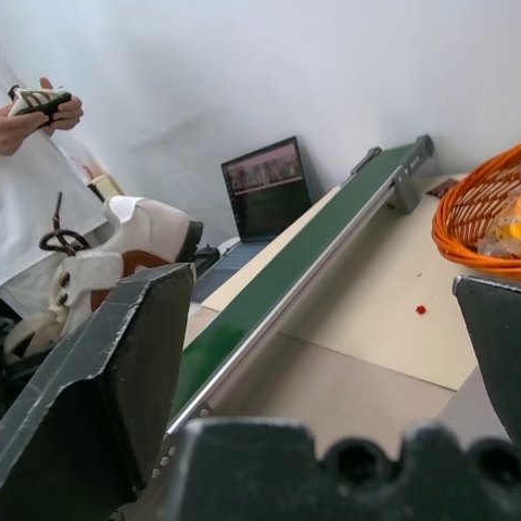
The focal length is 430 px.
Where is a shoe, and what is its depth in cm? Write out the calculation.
Location: (29, 100)
Opposite edges: (12, 101), (64, 102)
Size in the image = √((64 - 12)² + (102 - 101)²) = 52 px
Actual size ≈ 9.7 cm
Distance = focal length × actual size / size in the image = 430 × 9.7 / 52 = 80.2 cm
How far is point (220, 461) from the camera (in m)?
0.046
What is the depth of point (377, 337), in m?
0.456
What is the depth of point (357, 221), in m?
0.566
